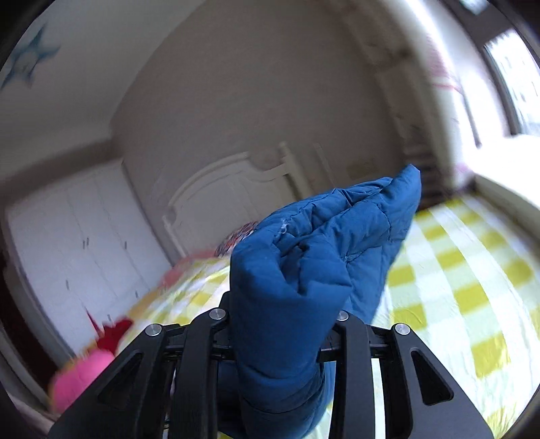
[request] Depth ordering question: the point at (116, 235) in front of the point at (329, 351) relative to the camera? Reply YES or NO.
[reply] NO
[request] Could you estimate how far the point at (261, 120) is from the camera? Report lengths in metres.
[reply] 1.23 m
[request] Depth check: is the point at (324, 187) in front of the point at (92, 202) from the camera's point of view? Reply YES or NO.
[reply] YES
[request] what depth is the point at (155, 81) at
Report lengths in metres.
[reply] 1.41 m
[request] Camera-to-point at (208, 112) range? Report lengths in metres.
[reply] 1.35 m
[request] What's the straight distance from the point at (116, 235) over to the point at (261, 120)? Report lengths in metres.
[reply] 1.85 m
